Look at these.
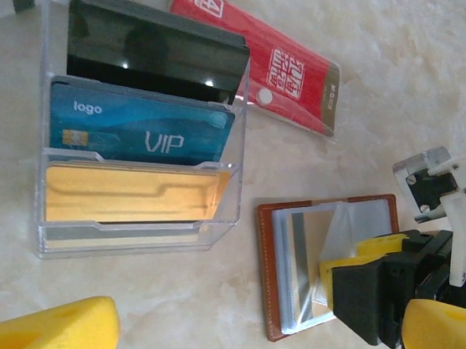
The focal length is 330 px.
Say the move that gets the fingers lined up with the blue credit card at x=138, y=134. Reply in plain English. Correction is 6.4 centimeters left and 2.5 centimeters up.
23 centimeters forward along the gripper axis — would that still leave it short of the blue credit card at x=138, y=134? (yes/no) no
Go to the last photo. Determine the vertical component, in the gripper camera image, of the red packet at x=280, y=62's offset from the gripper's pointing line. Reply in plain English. I'd say 5.1 centimeters up.
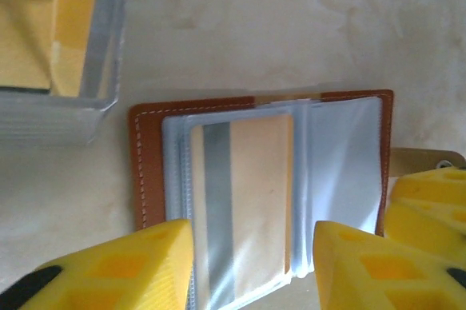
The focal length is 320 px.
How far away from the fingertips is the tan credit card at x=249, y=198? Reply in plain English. The tan credit card at x=249, y=198 is 5.0 centimeters away.
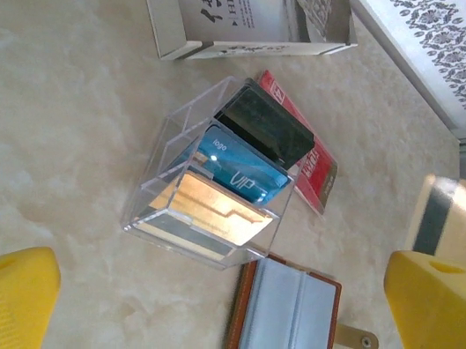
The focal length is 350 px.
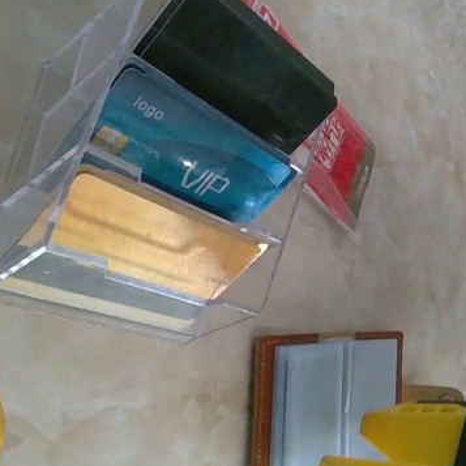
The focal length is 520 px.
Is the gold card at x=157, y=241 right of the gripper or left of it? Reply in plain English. Easy: left.
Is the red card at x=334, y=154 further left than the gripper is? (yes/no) no
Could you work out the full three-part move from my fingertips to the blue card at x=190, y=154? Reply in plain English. 2.5 centimeters left, 0.8 centimeters up and 11.6 centimeters forward, gripper frame.
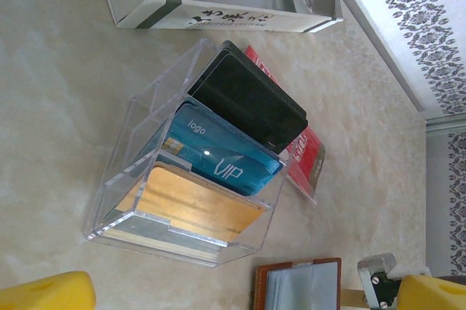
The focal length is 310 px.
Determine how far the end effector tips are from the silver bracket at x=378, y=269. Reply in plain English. I'd put it at 18.3 centimeters.
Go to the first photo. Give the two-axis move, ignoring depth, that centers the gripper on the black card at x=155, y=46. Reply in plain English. 5.2 centimeters left and 6.7 centimeters up, roughly.
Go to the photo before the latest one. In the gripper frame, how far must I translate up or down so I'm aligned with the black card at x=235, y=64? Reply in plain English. That's 3.9 centimeters up, gripper frame.
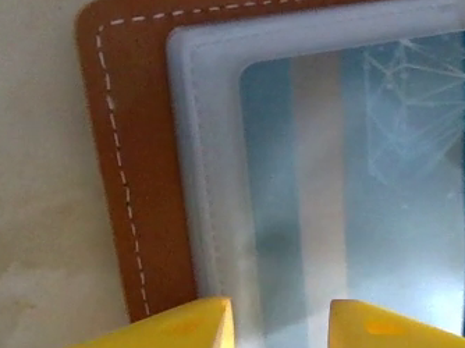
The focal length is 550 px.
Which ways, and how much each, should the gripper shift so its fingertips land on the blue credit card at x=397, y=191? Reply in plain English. 2.2 centimeters right, 1.4 centimeters up and 2.0 centimeters forward to reach the blue credit card at x=397, y=191.
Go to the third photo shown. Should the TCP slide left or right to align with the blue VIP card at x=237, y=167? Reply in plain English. From what I can see, right.
